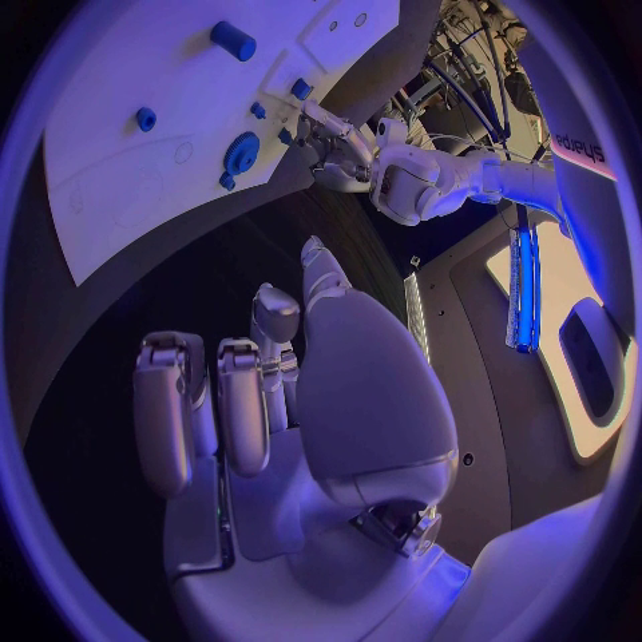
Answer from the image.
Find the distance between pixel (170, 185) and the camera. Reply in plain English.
I'd estimate 0.5 feet.
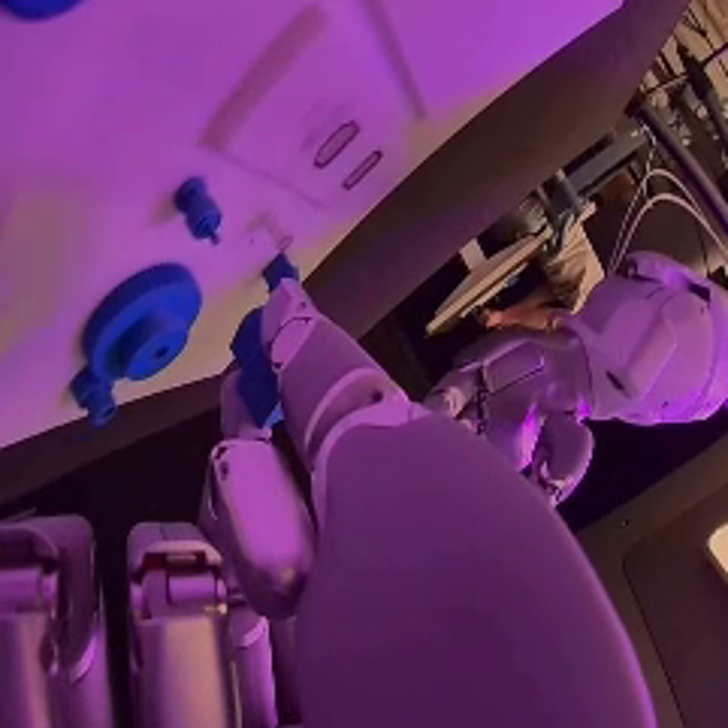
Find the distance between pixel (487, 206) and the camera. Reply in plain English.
I'd estimate 1.7 feet.
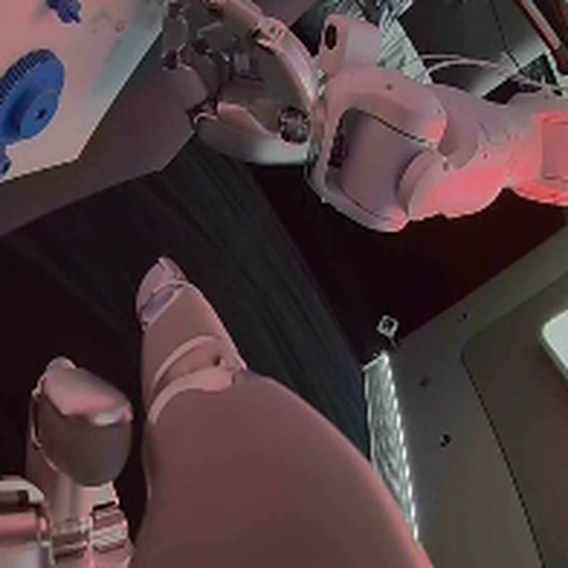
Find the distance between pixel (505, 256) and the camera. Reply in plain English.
I'd estimate 9.2 feet.
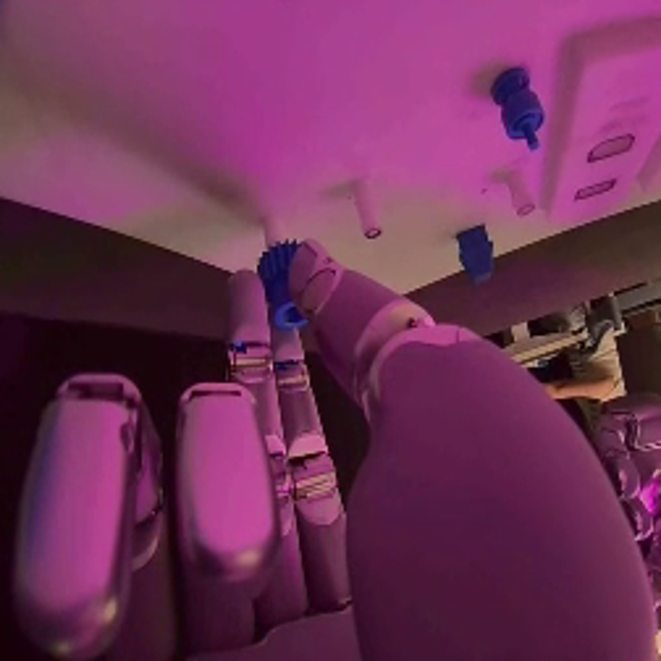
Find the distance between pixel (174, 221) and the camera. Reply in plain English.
I'd estimate 0.4 feet.
